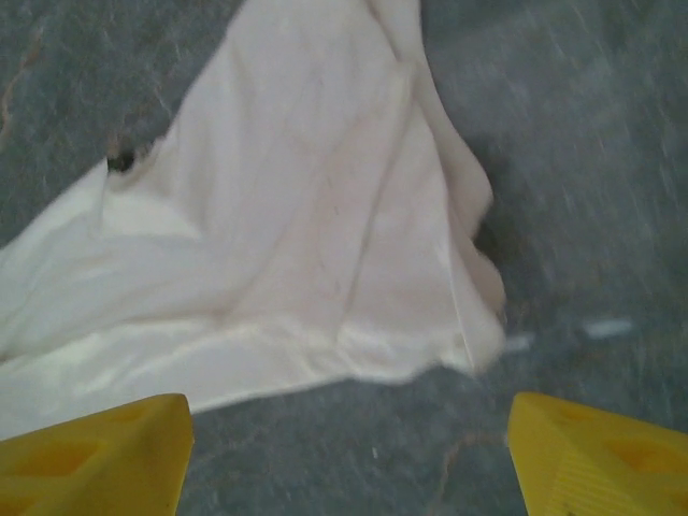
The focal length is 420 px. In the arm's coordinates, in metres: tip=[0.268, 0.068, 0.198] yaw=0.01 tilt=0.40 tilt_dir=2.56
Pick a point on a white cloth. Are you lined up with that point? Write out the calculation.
White cloth: at (285, 247)
Where the gripper would land: (440, 258)
Offset right in the picture ≈ -0.108 m
Offset up in the picture ≈ -0.007 m (measured parallel to the ground, though from here the point appears above the landing spot)
Picture right, in the arm's axes = (cos(yaw), sin(yaw)) = (cos(0.01), sin(0.01)) = (1.000, 0.010)
Picture up, in the arm's axes = (-sin(yaw), cos(yaw)) = (-0.010, 1.000)
Move = offset right * picture right + offset up * picture up = -0.108 * (1.000, 0.010) + (-0.007) * (-0.010, 1.000) = (-0.108, -0.008) m
New position = tip + move = (0.268, 0.068) + (-0.108, -0.008) = (0.160, 0.060) m
Distance to move = sqrt((-0.108)^2 + (-0.008)^2) = 0.108 m
Lined up (within 0.02 m)? 0.108 >= 0.02, so no
